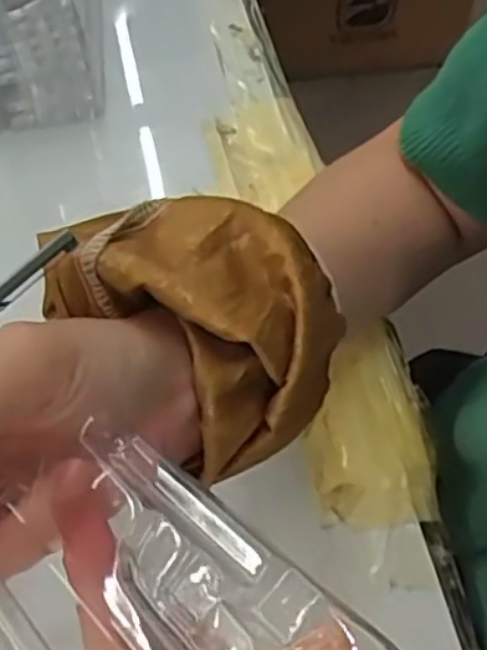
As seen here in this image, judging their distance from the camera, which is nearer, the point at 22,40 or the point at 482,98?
the point at 482,98

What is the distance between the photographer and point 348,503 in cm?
33.5

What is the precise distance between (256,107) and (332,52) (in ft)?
3.631

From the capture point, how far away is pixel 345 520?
1.090 feet

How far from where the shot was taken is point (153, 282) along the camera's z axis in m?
0.234

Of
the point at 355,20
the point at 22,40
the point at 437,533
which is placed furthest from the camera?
the point at 355,20

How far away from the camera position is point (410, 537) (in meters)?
0.330

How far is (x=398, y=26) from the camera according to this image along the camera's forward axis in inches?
59.64

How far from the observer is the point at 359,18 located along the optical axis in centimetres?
146.9

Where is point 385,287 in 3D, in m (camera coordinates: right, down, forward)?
(0.062, -0.016, 0.353)

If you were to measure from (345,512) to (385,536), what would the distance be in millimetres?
18

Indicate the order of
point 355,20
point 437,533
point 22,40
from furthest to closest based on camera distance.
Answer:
1. point 355,20
2. point 22,40
3. point 437,533

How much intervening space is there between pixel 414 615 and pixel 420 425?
0.278ft

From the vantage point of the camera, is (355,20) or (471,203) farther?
(355,20)

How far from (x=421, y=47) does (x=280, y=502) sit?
1422 mm

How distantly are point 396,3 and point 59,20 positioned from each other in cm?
120.4

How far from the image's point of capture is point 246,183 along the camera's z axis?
0.433 m

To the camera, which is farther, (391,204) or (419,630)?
(391,204)

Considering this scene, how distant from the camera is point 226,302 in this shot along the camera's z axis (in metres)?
0.238

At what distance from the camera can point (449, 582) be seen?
12.98 inches

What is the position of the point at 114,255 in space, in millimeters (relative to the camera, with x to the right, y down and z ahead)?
(-40, -22, 239)

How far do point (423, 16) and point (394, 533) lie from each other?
54.90 inches

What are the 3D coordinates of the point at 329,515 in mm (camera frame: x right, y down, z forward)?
(36, 80, 333)
